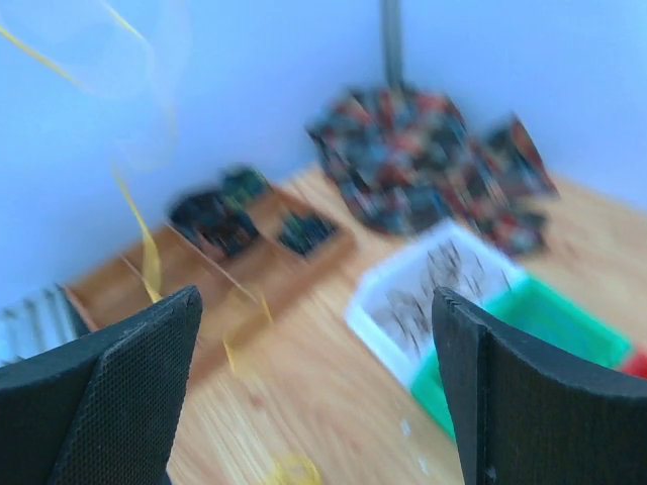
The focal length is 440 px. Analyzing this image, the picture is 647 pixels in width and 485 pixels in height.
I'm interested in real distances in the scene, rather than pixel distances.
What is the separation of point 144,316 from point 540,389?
92 mm

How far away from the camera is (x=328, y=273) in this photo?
2.054ft

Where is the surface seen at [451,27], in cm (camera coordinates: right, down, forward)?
(21.8, -36.6, 72.8)

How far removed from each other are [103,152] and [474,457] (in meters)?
0.68

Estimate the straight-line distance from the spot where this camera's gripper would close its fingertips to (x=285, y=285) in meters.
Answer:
0.43

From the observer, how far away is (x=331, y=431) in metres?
0.47

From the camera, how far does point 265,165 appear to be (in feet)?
2.71

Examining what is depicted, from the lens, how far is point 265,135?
79.5 centimetres

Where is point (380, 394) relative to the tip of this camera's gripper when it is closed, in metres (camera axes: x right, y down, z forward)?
(0.067, 0.153, 0.341)

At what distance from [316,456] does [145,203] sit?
1.603ft

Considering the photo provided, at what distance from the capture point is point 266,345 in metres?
0.56

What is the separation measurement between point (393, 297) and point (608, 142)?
39.0 cm

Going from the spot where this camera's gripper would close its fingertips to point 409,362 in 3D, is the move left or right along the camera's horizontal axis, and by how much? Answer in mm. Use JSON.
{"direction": "right", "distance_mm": 95}

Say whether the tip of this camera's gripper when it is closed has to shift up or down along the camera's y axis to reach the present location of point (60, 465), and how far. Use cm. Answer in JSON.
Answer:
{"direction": "down", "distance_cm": 1.8}

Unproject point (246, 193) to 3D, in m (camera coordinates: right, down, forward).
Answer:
(-0.127, -0.081, 0.720)

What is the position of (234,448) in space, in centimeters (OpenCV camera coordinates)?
(-9.7, 22.4, 47.5)

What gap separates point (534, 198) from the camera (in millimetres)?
673

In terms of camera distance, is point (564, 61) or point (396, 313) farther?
point (564, 61)

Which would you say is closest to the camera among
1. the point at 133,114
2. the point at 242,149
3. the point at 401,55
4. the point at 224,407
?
the point at 224,407

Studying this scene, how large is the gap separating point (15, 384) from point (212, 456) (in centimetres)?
46.3

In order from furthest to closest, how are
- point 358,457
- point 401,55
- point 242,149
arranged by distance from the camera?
point 401,55 > point 242,149 > point 358,457

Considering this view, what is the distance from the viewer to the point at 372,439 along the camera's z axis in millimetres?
457

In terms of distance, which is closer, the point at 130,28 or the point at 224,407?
the point at 224,407

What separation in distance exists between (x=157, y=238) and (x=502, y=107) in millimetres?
614

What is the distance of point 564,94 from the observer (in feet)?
2.05

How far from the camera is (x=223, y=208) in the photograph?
2.248 ft

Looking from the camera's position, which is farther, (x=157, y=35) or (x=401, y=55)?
(x=401, y=55)
